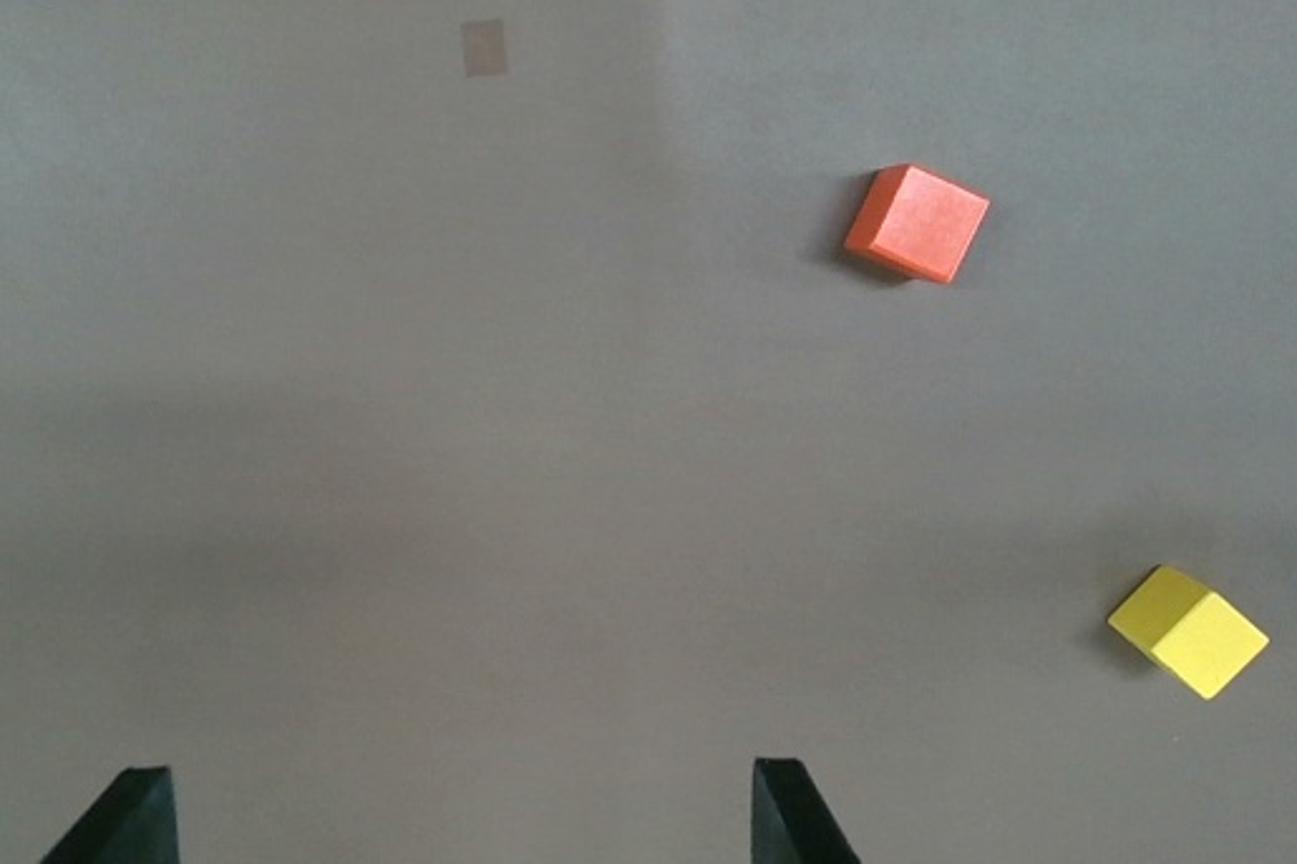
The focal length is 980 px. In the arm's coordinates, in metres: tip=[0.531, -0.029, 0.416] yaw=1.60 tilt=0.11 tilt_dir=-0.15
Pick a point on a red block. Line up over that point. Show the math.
Red block: at (917, 217)
Going straight down, the gripper lands at: (528, 375)
Gap right in the image ≈ 0.210 m
Gap up in the image ≈ 0.087 m
Image right, in the arm's axes = (cos(yaw), sin(yaw)) = (cos(1.60), sin(1.60)) = (-0.029, 1.000)
Image up, in the arm's axes = (-sin(yaw), cos(yaw)) = (-1.000, -0.029)
Move = gap right × image right + gap up × image up = 0.210 × (-0.029, 1.000) + 0.087 × (-1.000, -0.029) = (-0.093, 0.207) m
Goal = tip + move = (0.531, -0.029) + (-0.093, 0.207) = (0.438, 0.178) m
Length of the move = √((-0.093)² + 0.207²) = 0.227 m
Already lined up (within 0.02 m)? 0.227 ≥ 0.02, so no
